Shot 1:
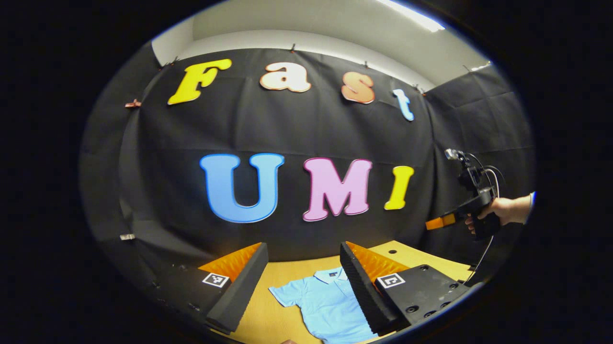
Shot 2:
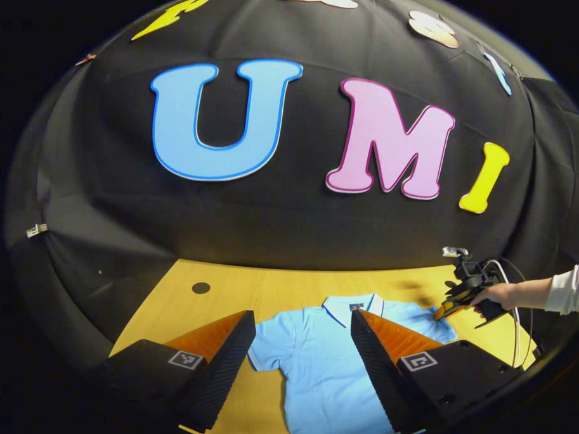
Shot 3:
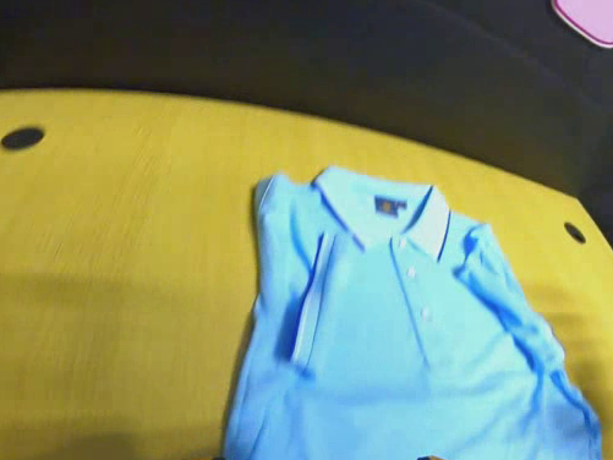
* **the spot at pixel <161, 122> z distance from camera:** 44 cm
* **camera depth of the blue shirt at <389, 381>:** 26 cm
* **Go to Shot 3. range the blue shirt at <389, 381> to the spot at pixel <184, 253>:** 20 cm
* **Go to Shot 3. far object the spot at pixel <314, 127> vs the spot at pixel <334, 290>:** The spot at pixel <314, 127>
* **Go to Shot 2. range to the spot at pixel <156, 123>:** 32 cm
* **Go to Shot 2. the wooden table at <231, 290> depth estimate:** 51 cm
